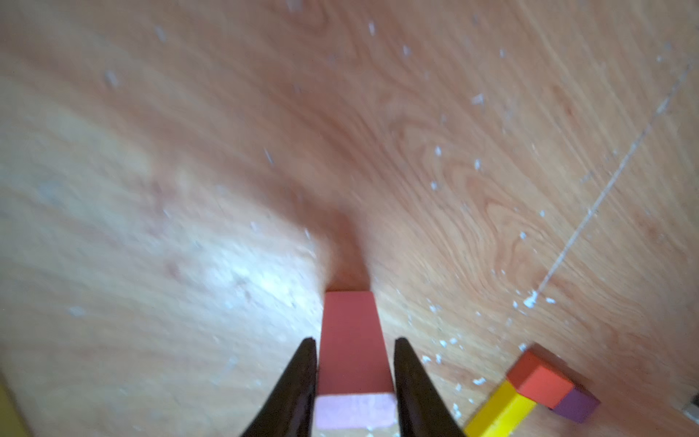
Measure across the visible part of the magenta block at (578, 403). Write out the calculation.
Real span ~ 3.1 cm
Edges: (566, 417), (590, 392)
Span in pixels = sqrt((590 - 566)**2 + (417 - 392)**2) = 35 px
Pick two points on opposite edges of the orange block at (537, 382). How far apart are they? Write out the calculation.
Real span ~ 3.1 cm
Edges: (527, 397), (551, 365)
Span in pixels = sqrt((551 - 527)**2 + (397 - 365)**2) = 40 px
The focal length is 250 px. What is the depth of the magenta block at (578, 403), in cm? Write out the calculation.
Depth = focal length * real span / span in pixels = 250 * 3.1 / 35 = 22.1 cm
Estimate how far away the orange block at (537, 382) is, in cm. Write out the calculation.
Depth = focal length * real span / span in pixels = 250 * 3.1 / 40 = 19.4 cm
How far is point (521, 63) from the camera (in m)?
0.13
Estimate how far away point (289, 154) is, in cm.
11.5
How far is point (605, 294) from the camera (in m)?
0.21
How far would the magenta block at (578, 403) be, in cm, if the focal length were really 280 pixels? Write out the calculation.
Depth = focal length * real span / span in pixels = 280 * 3.1 / 35 = 24.8 cm
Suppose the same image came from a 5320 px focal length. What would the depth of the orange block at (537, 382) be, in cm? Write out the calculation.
Depth = focal length * real span / span in pixels = 5320 * 3.1 / 40 = 412.3 cm
